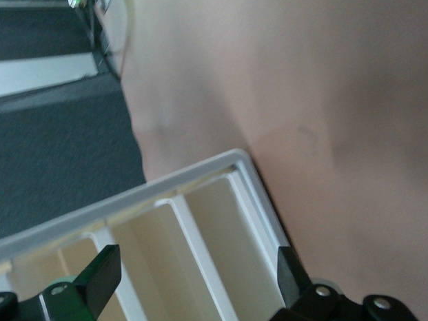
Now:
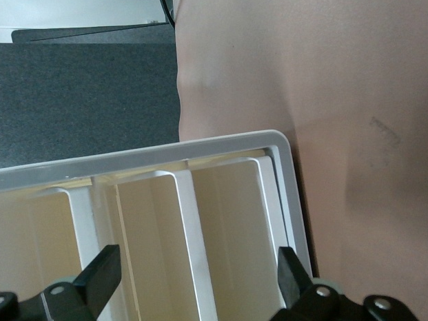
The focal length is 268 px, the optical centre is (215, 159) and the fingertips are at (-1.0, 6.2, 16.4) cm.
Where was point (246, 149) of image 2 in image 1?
[218, 170]
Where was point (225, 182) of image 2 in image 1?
[208, 199]
